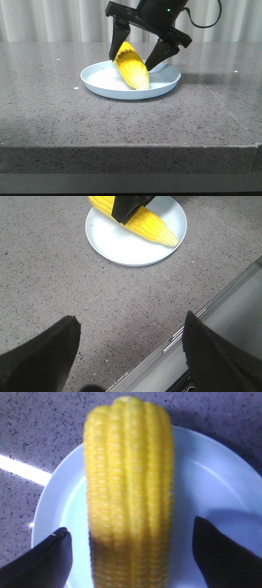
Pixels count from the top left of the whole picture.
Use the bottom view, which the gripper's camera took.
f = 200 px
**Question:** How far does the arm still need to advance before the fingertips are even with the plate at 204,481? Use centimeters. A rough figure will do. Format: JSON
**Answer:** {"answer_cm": 3}

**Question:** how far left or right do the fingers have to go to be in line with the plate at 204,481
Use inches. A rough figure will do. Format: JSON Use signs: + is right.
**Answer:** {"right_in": 2}

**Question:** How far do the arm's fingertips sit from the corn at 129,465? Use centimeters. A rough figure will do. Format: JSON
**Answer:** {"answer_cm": 5}

